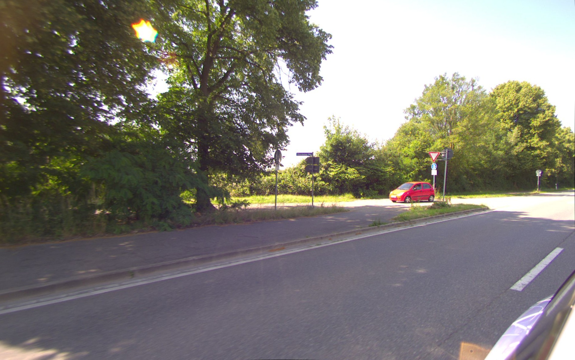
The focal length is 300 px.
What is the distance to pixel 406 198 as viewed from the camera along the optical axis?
2127 centimetres

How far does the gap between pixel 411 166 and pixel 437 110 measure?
7.45m

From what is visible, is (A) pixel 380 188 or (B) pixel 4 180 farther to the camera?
(A) pixel 380 188

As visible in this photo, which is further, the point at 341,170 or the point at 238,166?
the point at 341,170

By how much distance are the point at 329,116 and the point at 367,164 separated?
586 cm

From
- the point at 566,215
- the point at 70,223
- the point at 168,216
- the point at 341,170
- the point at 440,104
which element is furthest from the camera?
the point at 440,104

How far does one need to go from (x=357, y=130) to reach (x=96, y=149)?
2448cm

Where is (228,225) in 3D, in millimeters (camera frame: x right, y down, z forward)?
(-1615, 1387, 8757)

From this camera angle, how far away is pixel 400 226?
9809mm

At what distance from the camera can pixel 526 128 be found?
147 ft

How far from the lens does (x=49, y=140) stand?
7297mm

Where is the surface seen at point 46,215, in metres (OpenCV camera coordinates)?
(-5.71, 0.91, 7.17)

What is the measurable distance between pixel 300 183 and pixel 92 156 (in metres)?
18.1

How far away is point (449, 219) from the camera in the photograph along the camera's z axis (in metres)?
11.4

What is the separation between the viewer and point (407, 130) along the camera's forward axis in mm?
34055

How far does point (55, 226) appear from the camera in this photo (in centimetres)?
699

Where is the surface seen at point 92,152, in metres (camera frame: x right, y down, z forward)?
(-5.53, -0.67, 8.59)

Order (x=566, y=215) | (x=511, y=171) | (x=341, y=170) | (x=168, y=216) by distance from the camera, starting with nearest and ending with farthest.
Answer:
(x=168, y=216) → (x=566, y=215) → (x=341, y=170) → (x=511, y=171)

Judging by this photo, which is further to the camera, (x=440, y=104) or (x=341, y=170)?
(x=440, y=104)

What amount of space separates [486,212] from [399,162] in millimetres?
18474

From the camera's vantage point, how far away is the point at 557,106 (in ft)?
144

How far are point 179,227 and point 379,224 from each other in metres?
6.00

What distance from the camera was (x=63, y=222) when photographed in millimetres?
6905
